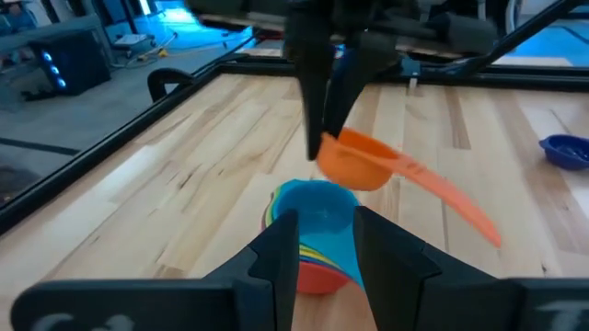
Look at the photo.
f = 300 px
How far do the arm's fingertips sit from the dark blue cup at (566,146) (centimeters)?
41.3
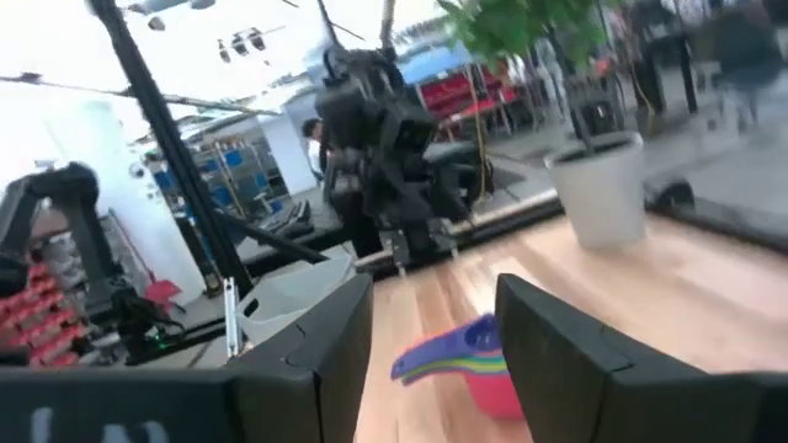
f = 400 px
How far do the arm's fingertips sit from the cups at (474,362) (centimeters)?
26.0
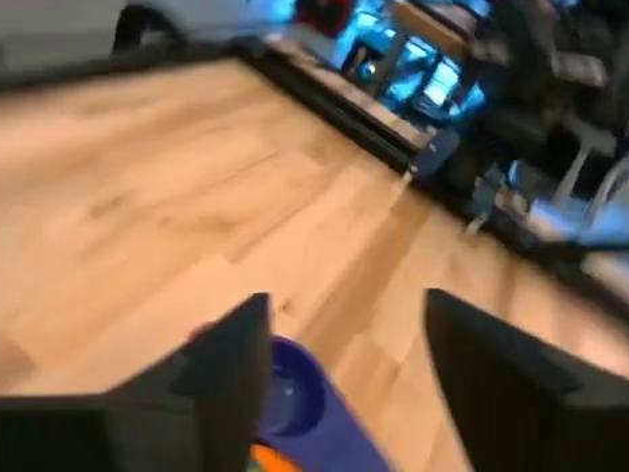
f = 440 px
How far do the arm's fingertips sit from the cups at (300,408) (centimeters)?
12.2
